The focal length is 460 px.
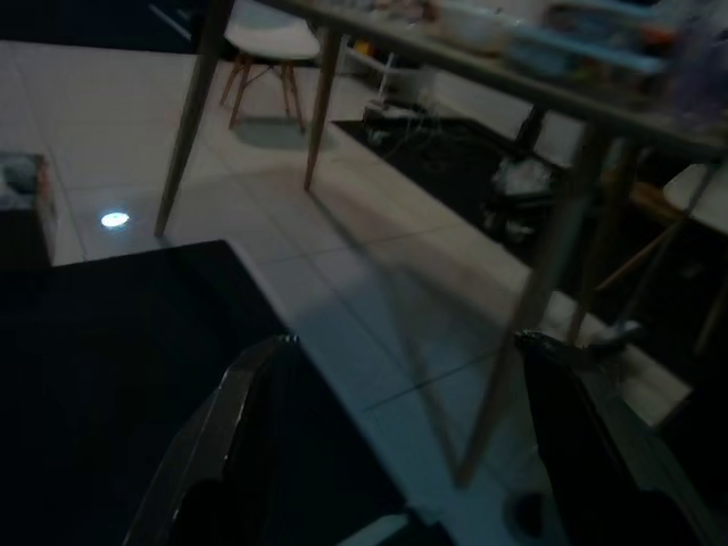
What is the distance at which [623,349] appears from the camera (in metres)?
1.099

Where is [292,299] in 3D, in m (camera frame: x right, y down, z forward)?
(-0.153, 0.068, 0.989)

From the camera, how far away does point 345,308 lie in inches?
39.62

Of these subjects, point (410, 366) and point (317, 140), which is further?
point (317, 140)

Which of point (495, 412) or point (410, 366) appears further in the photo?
point (410, 366)

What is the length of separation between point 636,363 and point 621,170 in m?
0.491

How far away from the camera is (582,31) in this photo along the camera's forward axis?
447mm

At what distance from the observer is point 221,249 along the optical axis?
3.502ft

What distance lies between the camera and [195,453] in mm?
69

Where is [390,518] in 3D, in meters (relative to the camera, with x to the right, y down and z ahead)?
(0.037, 0.353, 0.650)

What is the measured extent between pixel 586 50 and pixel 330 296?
707 millimetres

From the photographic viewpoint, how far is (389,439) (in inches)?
30.26

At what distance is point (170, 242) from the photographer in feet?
3.432

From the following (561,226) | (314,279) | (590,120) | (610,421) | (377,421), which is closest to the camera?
(610,421)

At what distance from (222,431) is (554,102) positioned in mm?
470

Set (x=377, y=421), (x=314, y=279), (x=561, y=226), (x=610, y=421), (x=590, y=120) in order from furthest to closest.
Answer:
(x=314, y=279) → (x=377, y=421) → (x=561, y=226) → (x=590, y=120) → (x=610, y=421)

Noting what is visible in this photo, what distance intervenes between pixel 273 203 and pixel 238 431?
4.136 ft

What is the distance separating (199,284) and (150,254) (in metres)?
0.144

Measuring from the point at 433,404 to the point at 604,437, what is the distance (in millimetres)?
821

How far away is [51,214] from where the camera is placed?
947 mm

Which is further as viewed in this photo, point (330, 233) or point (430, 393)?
point (330, 233)

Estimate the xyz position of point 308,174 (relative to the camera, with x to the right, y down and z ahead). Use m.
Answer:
(-0.164, -0.275, 1.359)

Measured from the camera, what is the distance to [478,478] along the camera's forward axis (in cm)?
74.5
